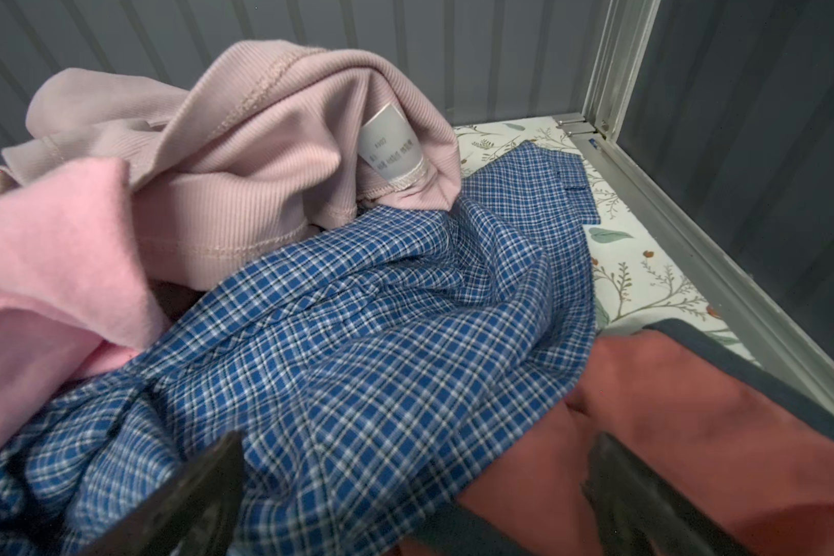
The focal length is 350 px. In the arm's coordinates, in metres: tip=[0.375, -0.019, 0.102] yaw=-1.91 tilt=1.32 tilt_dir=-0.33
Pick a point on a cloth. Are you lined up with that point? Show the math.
Cloth: at (388, 347)
Where the gripper would land, going straight down: (418, 471)
Gap right in the image ≈ -0.010 m
Gap up in the image ≈ 0.039 m
Image right, in the arm's axes = (cos(yaw), sin(yaw)) = (cos(-1.91), sin(-1.91)) = (-0.333, -0.943)
Image up, in the arm's axes = (-sin(yaw), cos(yaw)) = (0.943, -0.333)
Move = gap right × image right + gap up × image up = -0.010 × (-0.333, -0.943) + 0.039 × (0.943, -0.333) = (0.040, -0.004) m
Goal = tip + move = (0.375, -0.019) + (0.040, -0.004) = (0.415, -0.023) m
Distance to move = √(0.040² + (-0.004)²) = 0.040 m
Lined up (within 0.02 m)? 0.040 ≥ 0.02, so no
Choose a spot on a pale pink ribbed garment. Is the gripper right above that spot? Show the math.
Pale pink ribbed garment: at (248, 170)
Where the gripper would land, going straight down: (418, 471)
Gap right in the image ≈ -0.068 m
Gap up in the image ≈ 0.095 m
Image right, in the arm's axes = (cos(yaw), sin(yaw)) = (cos(-1.91), sin(-1.91)) = (-0.333, -0.943)
Image up, in the arm's axes = (-sin(yaw), cos(yaw)) = (0.943, -0.333)
Move = gap right × image right + gap up × image up = -0.068 × (-0.333, -0.943) + 0.095 × (0.943, -0.333) = (0.112, 0.032) m
Goal = tip + move = (0.375, -0.019) + (0.112, 0.032) = (0.487, 0.013) m
Distance to move = √(0.112² + 0.032²) = 0.116 m
Lined up (within 0.02 m)? 0.116 ≥ 0.02, so no
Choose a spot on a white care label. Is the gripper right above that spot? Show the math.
White care label: at (388, 147)
Where the gripper would land, going straight down: (418, 471)
Gap right in the image ≈ -0.011 m
Gap up in the image ≈ 0.125 m
Image right, in the arm's axes = (cos(yaw), sin(yaw)) = (cos(-1.91), sin(-1.91)) = (-0.333, -0.943)
Image up, in the arm's axes = (-sin(yaw), cos(yaw)) = (0.943, -0.333)
Move = gap right × image right + gap up × image up = -0.011 × (-0.333, -0.943) + 0.125 × (0.943, -0.333) = (0.122, -0.031) m
Goal = tip + move = (0.375, -0.019) + (0.122, -0.031) = (0.497, -0.050) m
Distance to move = √(0.122² + (-0.031)²) = 0.126 m
Lined up (within 0.02 m)? 0.126 ≥ 0.02, so no
